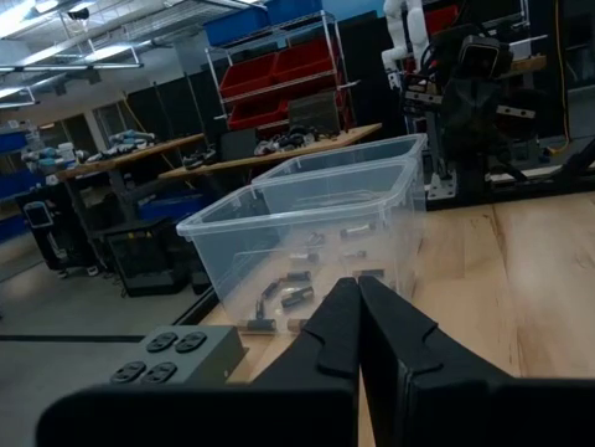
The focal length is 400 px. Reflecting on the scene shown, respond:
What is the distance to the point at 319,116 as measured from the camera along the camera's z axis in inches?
125.01

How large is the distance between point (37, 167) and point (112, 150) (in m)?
0.589

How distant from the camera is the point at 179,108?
419.7 cm

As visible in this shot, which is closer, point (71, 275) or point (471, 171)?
point (471, 171)

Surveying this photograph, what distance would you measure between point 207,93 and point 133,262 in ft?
6.445

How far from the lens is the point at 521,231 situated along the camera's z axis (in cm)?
55.8

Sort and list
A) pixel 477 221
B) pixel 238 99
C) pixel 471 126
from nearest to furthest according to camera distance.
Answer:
1. pixel 471 126
2. pixel 477 221
3. pixel 238 99

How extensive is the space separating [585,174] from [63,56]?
5.550 m

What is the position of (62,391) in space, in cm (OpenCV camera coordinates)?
(-114.9, 82.3, 198.9)

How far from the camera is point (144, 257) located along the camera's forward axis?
2840mm

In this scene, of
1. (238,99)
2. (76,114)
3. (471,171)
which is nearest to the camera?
(471,171)

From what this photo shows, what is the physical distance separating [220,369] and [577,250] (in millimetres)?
440

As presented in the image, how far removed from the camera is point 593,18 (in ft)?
12.323

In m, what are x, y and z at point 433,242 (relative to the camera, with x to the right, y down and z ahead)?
(0.208, 0.029, 0.605)

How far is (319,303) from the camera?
17.26 inches

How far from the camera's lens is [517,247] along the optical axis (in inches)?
20.40

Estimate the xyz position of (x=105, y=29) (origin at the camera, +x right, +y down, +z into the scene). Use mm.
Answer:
(-2161, -2193, 4607)

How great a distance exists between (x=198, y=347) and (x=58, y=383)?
2114 mm

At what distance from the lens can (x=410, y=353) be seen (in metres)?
0.065

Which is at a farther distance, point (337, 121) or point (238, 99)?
point (238, 99)

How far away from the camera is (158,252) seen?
2768 mm

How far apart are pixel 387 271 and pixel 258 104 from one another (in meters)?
3.400

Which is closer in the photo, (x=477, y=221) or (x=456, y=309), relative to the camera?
(x=456, y=309)
